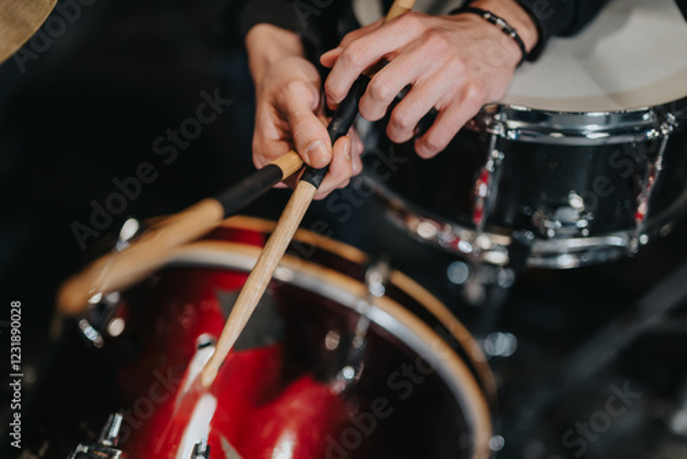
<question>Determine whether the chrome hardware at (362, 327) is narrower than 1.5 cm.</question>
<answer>nope</answer>
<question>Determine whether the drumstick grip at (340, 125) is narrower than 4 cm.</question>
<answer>yep</answer>
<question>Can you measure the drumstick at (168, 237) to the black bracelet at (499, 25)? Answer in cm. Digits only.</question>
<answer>41.4</answer>
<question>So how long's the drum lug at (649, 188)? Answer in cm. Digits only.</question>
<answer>14.7</answer>
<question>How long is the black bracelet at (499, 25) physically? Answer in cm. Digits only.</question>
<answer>7.3</answer>
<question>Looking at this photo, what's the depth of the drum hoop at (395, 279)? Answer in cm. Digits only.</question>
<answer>115.0</answer>
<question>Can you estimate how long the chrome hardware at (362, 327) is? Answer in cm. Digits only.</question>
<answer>13.6</answer>
